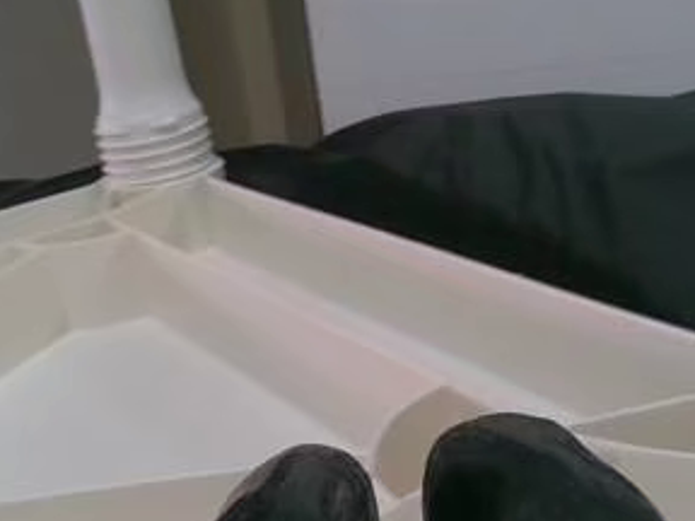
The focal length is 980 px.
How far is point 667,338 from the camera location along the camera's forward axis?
8.25 inches

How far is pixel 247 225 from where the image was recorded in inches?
15.12

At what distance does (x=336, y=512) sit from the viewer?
79 mm

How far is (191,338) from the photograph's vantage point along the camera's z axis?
33.8 cm
